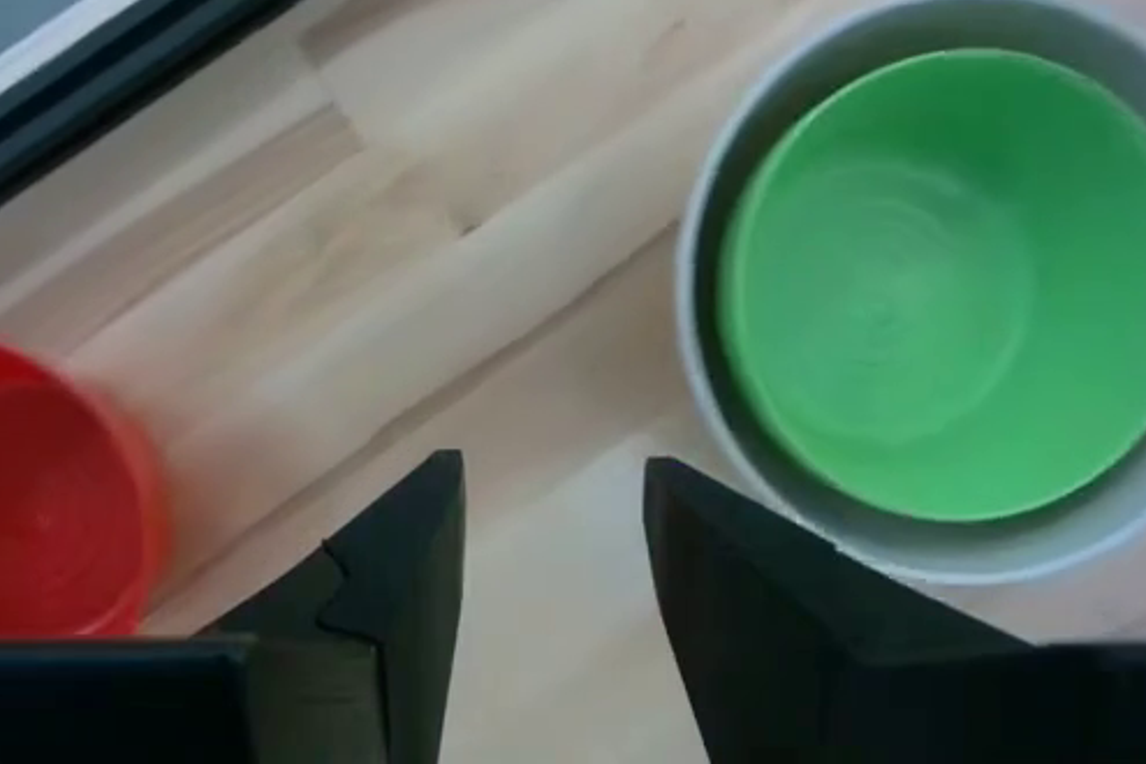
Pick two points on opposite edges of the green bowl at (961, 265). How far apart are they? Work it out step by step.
Real size ≈ 12.7 cm
Edges: (800, 120), (1127, 448)
Size in the image = sqrt((1127 - 800)^2 + (448 - 120)^2) = 463 px
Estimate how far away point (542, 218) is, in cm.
25.3
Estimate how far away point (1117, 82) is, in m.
0.198
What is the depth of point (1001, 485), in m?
0.210
